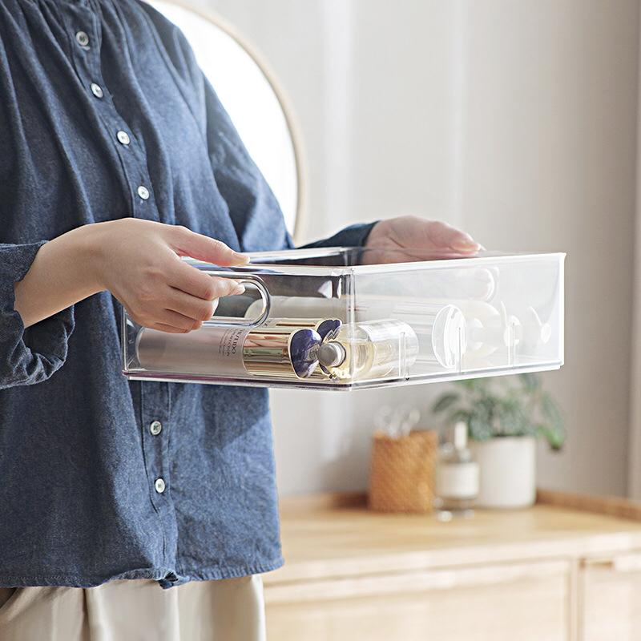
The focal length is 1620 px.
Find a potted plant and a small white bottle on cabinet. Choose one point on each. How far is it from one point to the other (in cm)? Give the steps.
Potted plant: pixel (505, 433), depth ~ 230.9 cm
Small white bottle on cabinet: pixel (456, 477), depth ~ 223.9 cm
Gap across the image ~ 9.4 cm
Depth gap = 230.9 - 223.9 = 7.0 cm
Distance = sqrt(gap across the image**2 + depth gap**2) = sqrt(9.4**2 + 7.0**2) = 11.7 cm
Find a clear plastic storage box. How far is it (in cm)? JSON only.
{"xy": [366, 321], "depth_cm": 133.0}
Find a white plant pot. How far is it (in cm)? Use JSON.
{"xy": [506, 471], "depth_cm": 229.0}
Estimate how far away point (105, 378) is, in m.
1.394
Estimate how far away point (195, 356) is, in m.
1.375
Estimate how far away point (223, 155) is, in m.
1.581
